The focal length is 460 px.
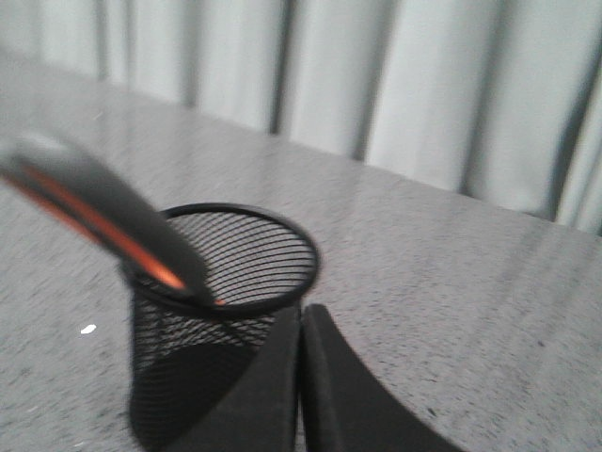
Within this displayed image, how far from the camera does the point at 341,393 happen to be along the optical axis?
0.245 ft

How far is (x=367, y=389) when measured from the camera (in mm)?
76

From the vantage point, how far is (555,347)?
32.9cm

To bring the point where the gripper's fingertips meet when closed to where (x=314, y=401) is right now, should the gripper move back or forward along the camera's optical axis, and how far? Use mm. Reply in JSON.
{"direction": "back", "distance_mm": 40}

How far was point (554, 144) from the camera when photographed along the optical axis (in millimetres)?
543

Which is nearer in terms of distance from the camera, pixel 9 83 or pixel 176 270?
pixel 176 270

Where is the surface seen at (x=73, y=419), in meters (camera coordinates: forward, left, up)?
(0.226, 0.112, -0.099)

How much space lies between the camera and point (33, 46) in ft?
2.787

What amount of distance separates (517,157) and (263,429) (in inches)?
22.75

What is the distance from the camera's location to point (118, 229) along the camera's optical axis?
133 mm

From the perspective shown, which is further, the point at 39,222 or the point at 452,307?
the point at 39,222

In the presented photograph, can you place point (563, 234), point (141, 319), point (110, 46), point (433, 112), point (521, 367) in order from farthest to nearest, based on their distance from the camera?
point (110, 46), point (433, 112), point (563, 234), point (521, 367), point (141, 319)

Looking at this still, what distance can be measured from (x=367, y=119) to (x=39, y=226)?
41.4 centimetres

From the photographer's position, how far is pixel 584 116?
1.699 feet

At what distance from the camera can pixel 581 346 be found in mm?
335

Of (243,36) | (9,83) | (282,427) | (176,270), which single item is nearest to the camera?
(282,427)

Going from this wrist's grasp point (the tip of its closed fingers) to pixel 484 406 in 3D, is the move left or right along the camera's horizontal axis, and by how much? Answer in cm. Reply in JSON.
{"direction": "right", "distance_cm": 10.5}

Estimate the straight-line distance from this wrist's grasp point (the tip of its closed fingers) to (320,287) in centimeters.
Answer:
23.8

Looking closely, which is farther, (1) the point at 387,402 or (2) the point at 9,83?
(2) the point at 9,83

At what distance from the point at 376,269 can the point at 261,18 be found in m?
0.397

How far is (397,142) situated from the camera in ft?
1.936

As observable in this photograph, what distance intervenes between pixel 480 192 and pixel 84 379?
511 millimetres

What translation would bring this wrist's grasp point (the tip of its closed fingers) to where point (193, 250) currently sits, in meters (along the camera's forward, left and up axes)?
(0.038, 0.038, 0.020)

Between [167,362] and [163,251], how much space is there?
0.188 ft

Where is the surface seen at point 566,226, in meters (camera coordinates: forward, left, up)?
(0.523, -0.295, -0.011)

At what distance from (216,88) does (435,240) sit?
16.91 inches

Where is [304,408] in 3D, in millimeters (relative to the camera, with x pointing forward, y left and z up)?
(94, 0, -39)
